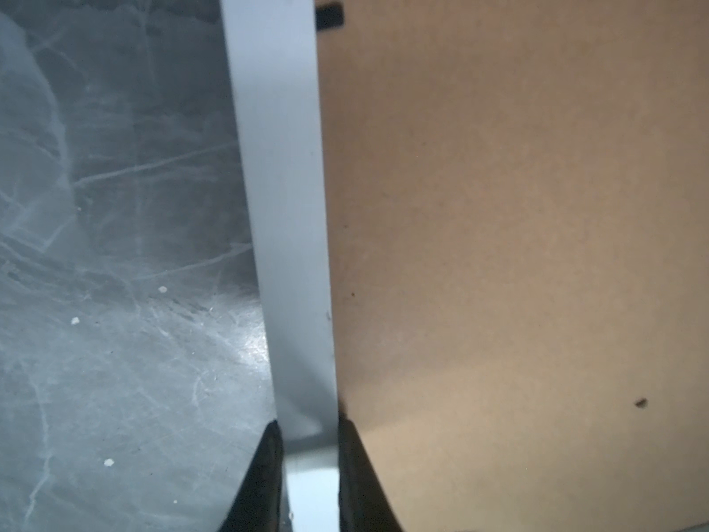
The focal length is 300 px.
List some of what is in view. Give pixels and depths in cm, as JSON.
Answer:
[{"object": "backing", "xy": [548, 231], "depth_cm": 9.9}]

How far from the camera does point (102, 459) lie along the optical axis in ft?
0.430

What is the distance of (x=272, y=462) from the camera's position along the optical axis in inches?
2.72

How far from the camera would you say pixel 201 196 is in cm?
10.9

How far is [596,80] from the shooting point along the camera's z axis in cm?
9.1

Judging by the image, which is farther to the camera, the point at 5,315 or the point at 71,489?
the point at 71,489

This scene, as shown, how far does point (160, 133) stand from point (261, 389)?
0.368ft

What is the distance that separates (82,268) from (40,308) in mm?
26

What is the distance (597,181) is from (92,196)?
6.72 inches

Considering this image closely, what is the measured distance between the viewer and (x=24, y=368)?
4.37 inches

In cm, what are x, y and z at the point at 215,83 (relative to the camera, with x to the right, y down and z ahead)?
(-5.0, -6.1, 10.0)

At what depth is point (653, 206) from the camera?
10.4 centimetres

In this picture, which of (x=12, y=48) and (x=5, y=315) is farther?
(x=5, y=315)

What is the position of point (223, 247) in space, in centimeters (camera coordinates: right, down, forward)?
(-5.5, -0.7, 11.7)

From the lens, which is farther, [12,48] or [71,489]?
[71,489]

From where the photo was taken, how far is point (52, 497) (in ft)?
0.430

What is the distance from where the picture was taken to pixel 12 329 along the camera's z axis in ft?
0.347

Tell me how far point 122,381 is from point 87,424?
3.0 cm
